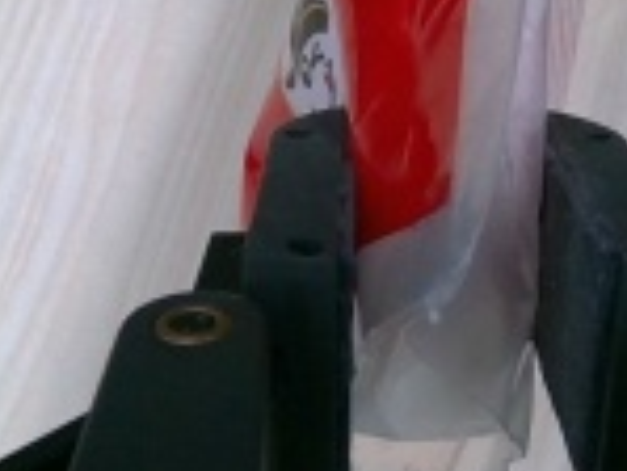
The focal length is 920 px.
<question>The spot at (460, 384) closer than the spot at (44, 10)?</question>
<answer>Yes</answer>
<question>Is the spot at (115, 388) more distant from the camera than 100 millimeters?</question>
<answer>No</answer>
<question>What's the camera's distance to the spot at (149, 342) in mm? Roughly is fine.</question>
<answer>76</answer>
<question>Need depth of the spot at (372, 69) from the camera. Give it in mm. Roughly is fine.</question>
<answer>113</answer>
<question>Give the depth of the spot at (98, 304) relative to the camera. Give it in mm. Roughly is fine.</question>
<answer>333</answer>
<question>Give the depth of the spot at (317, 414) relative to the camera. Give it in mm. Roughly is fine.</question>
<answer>88</answer>
